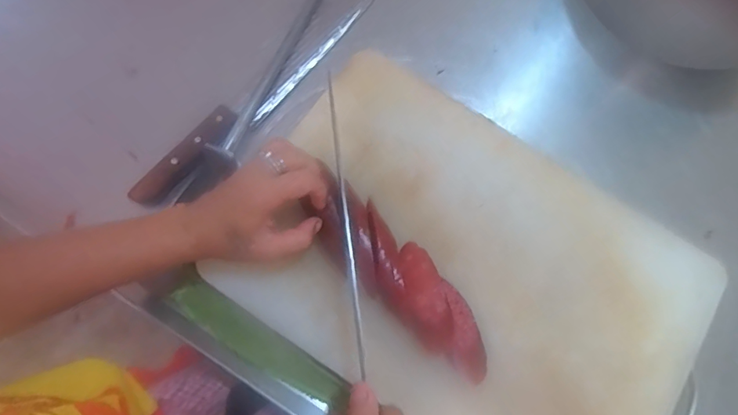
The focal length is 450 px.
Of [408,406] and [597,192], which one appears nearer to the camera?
[408,406]

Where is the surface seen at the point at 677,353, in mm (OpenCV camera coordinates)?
(292, 139, 423)

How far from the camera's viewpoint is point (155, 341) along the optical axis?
641mm

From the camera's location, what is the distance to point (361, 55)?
49.0 cm

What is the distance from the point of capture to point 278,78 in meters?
0.496

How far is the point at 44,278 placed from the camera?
1.094ft

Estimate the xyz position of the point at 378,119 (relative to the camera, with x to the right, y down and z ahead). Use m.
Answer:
(0.010, -0.092, 0.470)

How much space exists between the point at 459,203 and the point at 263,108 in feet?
0.765

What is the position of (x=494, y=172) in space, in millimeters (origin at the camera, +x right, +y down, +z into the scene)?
(130, -36, 465)

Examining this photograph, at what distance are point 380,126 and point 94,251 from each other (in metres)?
0.283

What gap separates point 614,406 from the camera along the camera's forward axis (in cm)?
40.9

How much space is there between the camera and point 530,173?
46.4 cm

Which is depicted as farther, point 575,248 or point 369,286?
point 575,248

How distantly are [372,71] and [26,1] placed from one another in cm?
42.1

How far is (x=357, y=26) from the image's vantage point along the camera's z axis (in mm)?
530

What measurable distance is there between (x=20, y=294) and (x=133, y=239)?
0.273 ft

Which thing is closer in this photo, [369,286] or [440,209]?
[369,286]

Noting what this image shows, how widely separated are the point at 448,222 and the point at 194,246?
239mm

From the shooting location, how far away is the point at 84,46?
1.711ft

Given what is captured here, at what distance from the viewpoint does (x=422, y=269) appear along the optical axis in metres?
0.416

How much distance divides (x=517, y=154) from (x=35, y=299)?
0.444m
